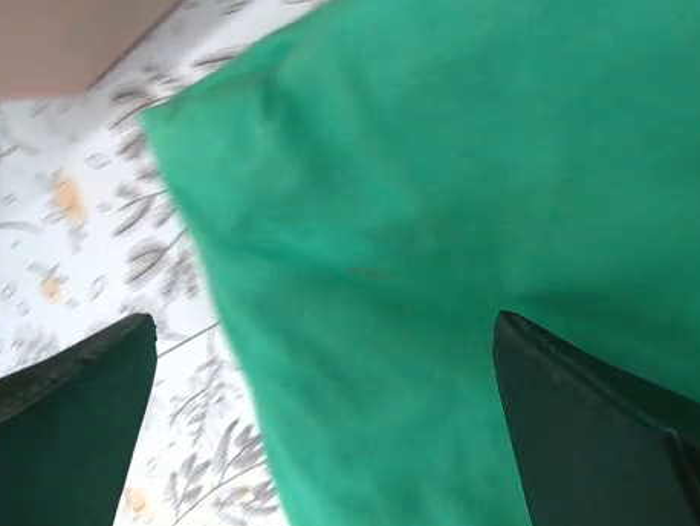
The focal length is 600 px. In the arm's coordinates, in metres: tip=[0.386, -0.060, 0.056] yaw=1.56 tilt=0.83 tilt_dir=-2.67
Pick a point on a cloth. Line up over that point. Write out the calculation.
Cloth: pixel (550, 124)
Spot straight below the gripper: (363, 305)
Error right in the picture: about 0.050 m
Error up in the picture: about 0.049 m
Picture right, in the arm's axes = (cos(yaw), sin(yaw)) = (cos(1.56), sin(1.56)) = (0.011, 1.000)
Picture up, in the arm's axes = (-sin(yaw), cos(yaw)) = (-1.000, 0.011)
Move = error right * picture right + error up * picture up = 0.050 * (0.011, 1.000) + 0.049 * (-1.000, 0.011) = (-0.048, 0.051) m
Target = tip + move = (0.386, -0.060) + (-0.048, 0.051) = (0.338, -0.009) m
Distance to move = sqrt((-0.048)^2 + 0.051^2) = 0.070 m
Lined up already (within 0.02 m)? 0.070 >= 0.02, so no
